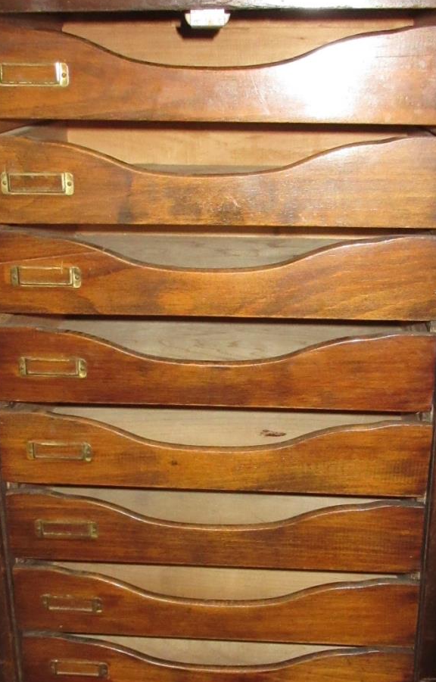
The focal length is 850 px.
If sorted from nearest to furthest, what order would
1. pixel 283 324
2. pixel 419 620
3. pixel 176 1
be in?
pixel 176 1, pixel 419 620, pixel 283 324

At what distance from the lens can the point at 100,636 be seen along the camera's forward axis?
1.04 metres

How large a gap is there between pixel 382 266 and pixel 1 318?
404 millimetres

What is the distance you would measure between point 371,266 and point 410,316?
2.6 inches

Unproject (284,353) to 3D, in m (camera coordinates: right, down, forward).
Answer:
(0.08, 0.02, 1.00)

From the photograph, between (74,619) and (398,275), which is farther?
(74,619)

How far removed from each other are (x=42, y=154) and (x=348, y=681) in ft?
2.24

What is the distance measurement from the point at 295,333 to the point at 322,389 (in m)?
0.29

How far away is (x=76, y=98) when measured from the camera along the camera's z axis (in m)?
0.81

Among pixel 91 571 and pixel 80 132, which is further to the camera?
pixel 80 132

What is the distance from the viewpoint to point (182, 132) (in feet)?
4.06

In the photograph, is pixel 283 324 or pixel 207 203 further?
pixel 283 324

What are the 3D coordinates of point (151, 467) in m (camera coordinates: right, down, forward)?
(-0.07, 0.14, 0.92)

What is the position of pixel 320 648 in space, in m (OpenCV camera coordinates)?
(0.13, 0.39, 1.07)

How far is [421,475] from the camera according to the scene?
0.90 metres

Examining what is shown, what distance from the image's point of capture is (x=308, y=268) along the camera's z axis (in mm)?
838

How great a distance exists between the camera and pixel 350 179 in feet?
2.65

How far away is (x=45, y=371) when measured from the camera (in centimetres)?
90

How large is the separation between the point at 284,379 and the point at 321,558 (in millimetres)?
218

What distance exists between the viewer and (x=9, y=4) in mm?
792

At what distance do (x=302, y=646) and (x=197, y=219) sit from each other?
0.57m

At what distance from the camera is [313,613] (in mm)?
960

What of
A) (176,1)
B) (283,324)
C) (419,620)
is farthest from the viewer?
(283,324)
